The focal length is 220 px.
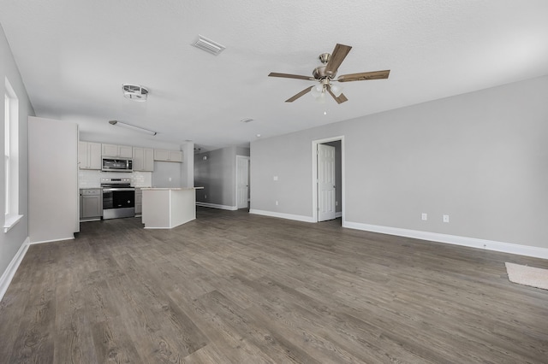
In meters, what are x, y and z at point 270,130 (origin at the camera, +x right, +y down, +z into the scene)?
(-0.11, -1.44, 6.07)

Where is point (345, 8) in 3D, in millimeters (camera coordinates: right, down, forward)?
(609, -1476, 1859)

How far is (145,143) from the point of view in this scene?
24.5ft

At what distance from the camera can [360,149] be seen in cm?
491

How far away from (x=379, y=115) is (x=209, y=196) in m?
7.49

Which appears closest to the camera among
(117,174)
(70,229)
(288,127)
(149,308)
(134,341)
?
(134,341)

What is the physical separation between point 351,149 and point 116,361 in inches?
196

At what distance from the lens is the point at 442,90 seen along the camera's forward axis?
349 centimetres

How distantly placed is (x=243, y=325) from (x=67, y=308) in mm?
1524

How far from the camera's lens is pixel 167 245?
3.68m

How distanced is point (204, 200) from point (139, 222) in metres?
4.09

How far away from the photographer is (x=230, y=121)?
524 cm

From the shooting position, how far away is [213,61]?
2.63m

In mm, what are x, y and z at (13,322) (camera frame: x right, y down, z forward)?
(-1945, 1051, 1630)

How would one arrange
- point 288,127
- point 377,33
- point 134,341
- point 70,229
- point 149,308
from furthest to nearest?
point 288,127
point 70,229
point 377,33
point 149,308
point 134,341

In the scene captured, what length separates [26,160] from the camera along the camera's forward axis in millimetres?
3521

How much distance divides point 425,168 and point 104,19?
4.94 metres

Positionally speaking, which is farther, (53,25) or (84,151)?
(84,151)

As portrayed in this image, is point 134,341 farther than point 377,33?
No

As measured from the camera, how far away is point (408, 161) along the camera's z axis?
4.23 m

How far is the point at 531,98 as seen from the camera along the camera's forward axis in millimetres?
3143

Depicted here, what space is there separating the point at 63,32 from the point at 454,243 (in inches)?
233

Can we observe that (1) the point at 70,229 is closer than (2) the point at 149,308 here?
No
